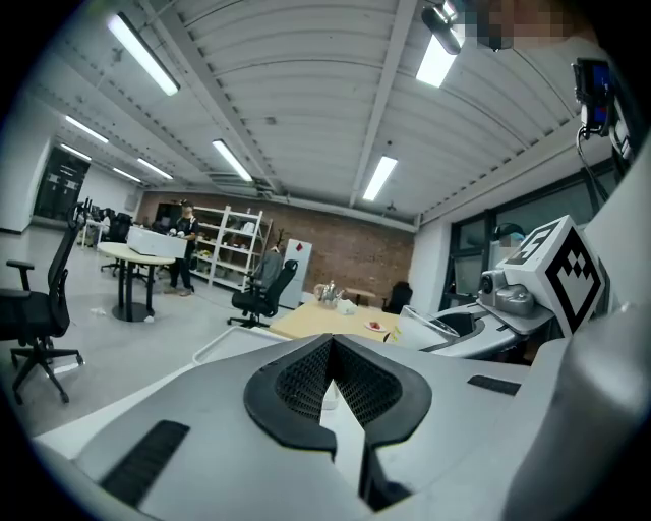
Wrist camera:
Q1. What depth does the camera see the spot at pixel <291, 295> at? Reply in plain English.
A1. The distance between the lens and the spot at pixel <291, 295> is 321.0 centimetres.

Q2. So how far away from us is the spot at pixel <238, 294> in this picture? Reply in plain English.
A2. Seen from the camera, the spot at pixel <238, 294> lies at a depth of 184.9 centimetres.

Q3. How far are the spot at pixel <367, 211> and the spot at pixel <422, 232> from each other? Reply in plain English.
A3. The segment joining the spot at pixel <367, 211> and the spot at pixel <422, 232> has a length of 148.4 centimetres.

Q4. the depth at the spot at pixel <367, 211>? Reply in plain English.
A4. The spot at pixel <367, 211> lies at roughly 384.5 centimetres from the camera.

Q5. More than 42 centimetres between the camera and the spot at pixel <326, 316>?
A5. Yes.

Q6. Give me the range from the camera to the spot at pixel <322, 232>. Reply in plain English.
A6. The spot at pixel <322, 232> has a depth from the camera of 382.7 centimetres.

